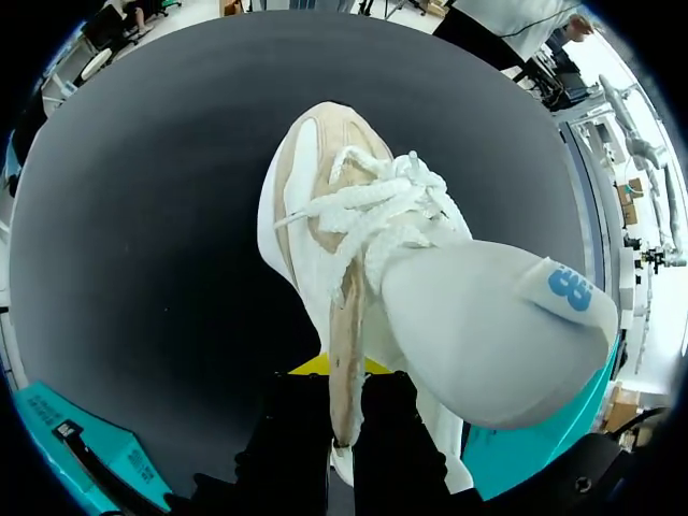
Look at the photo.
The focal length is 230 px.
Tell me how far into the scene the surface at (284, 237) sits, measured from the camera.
12.4 centimetres
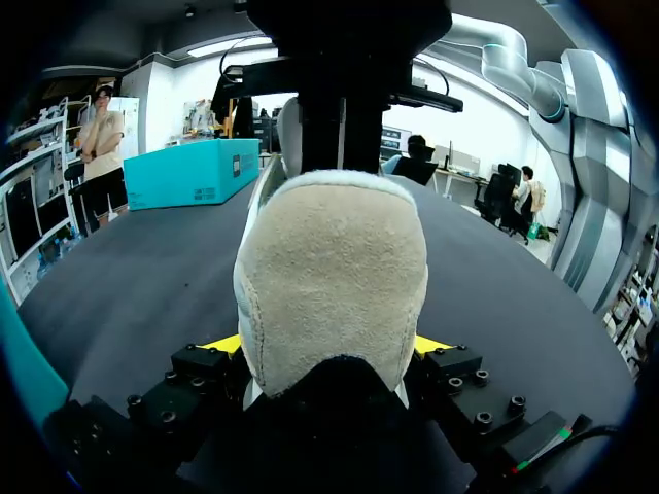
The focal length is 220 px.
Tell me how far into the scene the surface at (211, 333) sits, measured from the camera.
13.8 centimetres
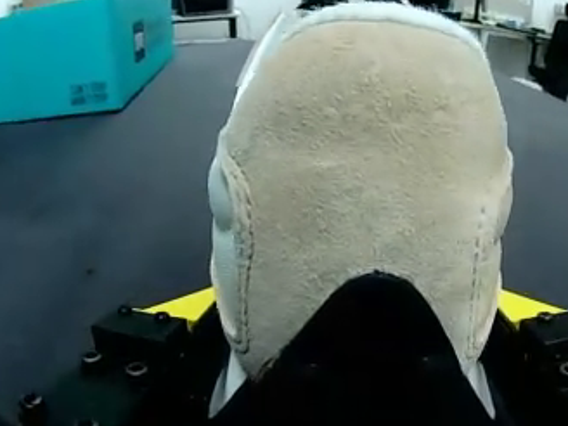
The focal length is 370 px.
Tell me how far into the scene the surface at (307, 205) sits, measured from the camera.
6.9 centimetres
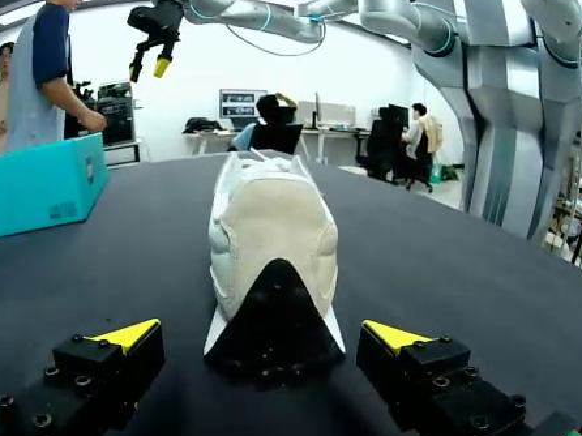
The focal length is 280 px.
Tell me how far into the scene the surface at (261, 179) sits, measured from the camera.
12.8 centimetres
